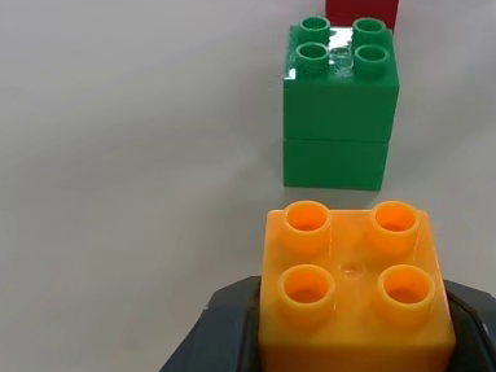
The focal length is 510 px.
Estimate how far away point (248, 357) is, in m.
0.072
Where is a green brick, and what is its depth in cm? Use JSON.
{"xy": [339, 69], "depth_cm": 14.2}
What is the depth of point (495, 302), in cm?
8.2
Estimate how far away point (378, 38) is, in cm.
14.8
